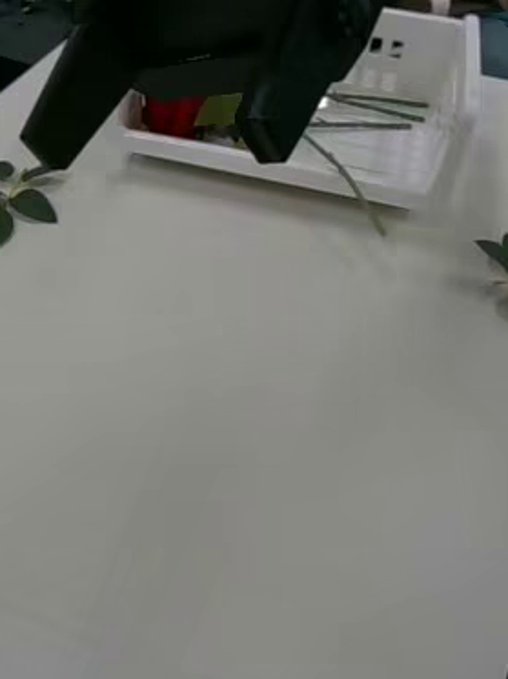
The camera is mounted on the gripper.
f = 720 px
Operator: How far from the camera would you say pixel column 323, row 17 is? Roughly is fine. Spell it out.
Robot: Twenty-three centimetres.
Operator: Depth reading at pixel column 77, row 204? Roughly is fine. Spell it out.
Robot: Seventy centimetres.
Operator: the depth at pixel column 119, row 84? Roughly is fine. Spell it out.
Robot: Twenty-seven centimetres.
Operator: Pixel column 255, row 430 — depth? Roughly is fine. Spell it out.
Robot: Fifty-three centimetres.
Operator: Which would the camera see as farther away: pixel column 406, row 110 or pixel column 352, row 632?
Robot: Pixel column 406, row 110.
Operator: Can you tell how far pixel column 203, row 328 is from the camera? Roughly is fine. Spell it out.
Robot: Sixty centimetres.
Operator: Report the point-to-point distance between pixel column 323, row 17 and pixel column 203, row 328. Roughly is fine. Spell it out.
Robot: Thirty-eight centimetres.
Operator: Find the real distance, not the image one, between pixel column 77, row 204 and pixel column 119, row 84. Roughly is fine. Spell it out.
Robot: Forty-five centimetres.
